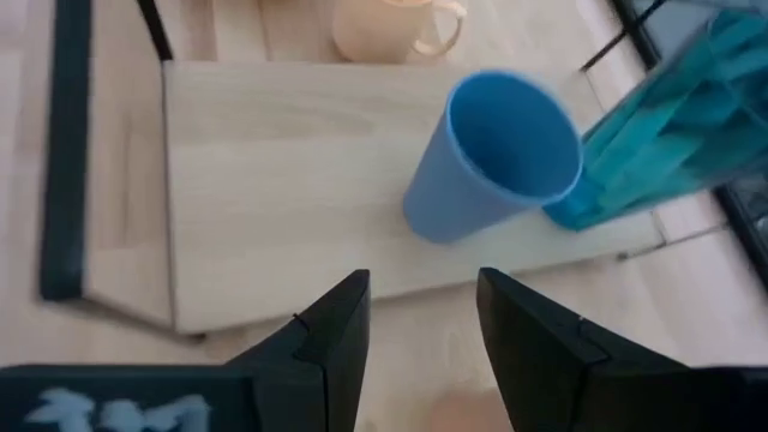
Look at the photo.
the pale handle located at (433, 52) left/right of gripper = right
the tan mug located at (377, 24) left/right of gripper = left
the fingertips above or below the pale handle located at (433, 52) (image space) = below
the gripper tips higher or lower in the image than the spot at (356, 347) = higher
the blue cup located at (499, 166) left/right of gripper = right
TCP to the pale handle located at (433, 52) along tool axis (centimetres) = 33.2
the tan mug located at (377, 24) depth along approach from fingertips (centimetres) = 26.7
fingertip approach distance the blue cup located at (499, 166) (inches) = 6.4
